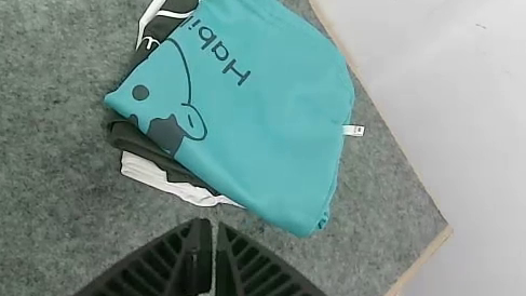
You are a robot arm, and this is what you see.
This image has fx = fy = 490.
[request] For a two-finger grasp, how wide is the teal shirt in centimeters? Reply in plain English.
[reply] 13.9 cm wide.
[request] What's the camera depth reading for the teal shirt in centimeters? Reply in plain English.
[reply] About 31.7 cm from the camera.
